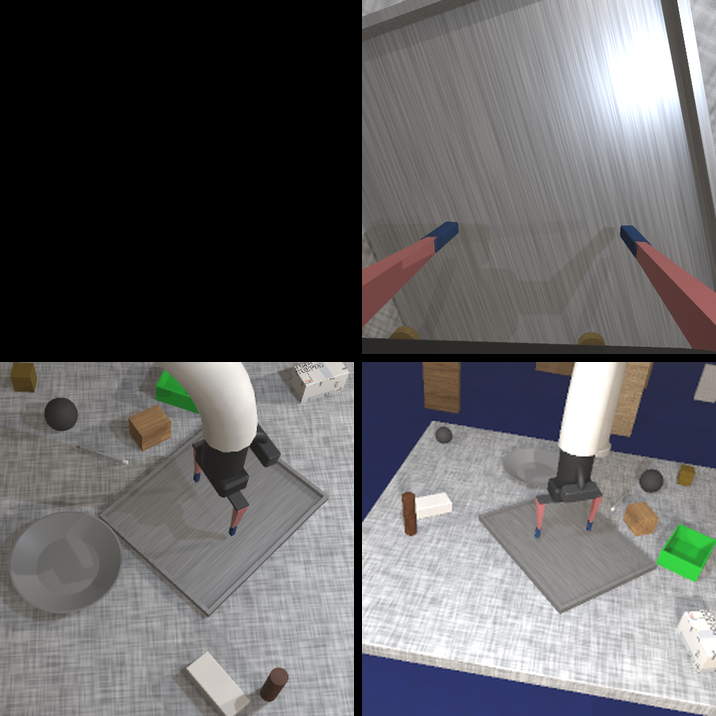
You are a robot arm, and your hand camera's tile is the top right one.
What's the camera depth reading for the spot at pixel (368, 49)?

148 mm.

Measure the straight-line distance from the tray @ (530, 161) to the spot at pixel (447, 113).

64 mm.

depth of the tray @ (530, 161)

148 mm.

Give the depth of the spot at pixel (512, 295) relative to the camera.

166 mm.

